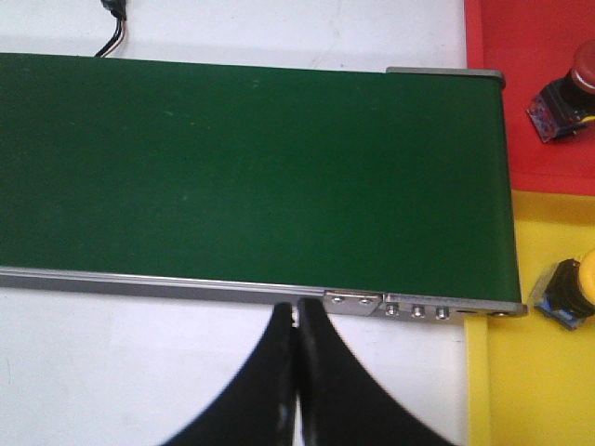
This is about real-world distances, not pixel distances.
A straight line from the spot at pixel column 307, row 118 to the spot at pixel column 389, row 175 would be 6.5 centimetres long.
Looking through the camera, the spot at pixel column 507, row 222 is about 27.5 centimetres away.
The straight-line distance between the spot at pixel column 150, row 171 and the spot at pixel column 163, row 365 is 13.2 centimetres.
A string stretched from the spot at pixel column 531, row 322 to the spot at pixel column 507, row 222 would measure 8.7 centimetres.
